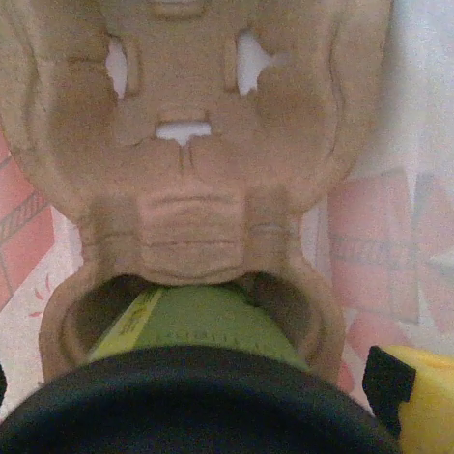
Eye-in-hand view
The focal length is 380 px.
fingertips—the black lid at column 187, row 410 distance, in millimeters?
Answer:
33
